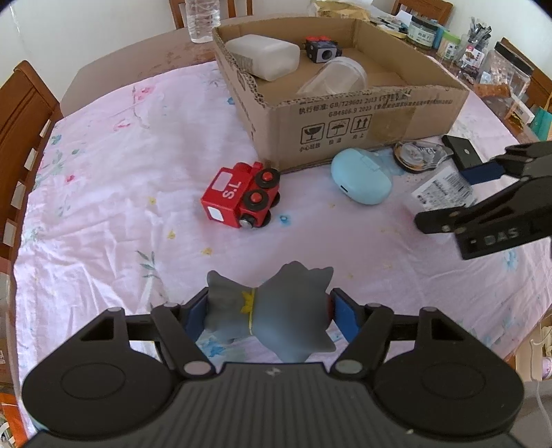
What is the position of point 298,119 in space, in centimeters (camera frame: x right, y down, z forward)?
(1.9, -8.1, 17.3)

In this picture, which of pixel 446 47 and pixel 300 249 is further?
pixel 446 47

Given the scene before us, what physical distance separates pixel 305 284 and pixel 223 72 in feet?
0.897

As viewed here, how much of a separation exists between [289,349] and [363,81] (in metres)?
0.251

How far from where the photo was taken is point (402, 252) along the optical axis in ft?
0.628

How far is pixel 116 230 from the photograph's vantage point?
0.196 meters

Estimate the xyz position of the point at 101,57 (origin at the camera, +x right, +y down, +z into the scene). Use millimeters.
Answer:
(-424, -432, 419)

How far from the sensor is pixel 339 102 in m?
0.170

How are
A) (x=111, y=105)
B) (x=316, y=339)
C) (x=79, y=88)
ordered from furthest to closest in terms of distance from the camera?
(x=79, y=88), (x=111, y=105), (x=316, y=339)

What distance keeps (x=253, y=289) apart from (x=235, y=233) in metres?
0.072

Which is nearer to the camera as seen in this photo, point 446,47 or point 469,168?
point 469,168

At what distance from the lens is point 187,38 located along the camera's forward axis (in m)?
0.410

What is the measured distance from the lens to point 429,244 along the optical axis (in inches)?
7.64

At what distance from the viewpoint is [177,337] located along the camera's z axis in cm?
7.3

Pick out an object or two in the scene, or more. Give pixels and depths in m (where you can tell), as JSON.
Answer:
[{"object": "white container", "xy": [265, 57], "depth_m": 0.251}, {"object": "water bottle", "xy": [202, 19]}, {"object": "red toy train", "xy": [238, 196], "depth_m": 0.182}, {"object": "light blue oval case", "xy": [361, 175], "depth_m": 0.201}, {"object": "black cube toy", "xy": [320, 48], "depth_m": 0.288}, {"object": "grey animal figurine", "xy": [276, 303], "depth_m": 0.127}]

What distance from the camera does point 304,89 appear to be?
0.202 m

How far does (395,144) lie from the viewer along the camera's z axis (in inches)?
9.48

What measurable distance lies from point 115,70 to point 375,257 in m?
0.551
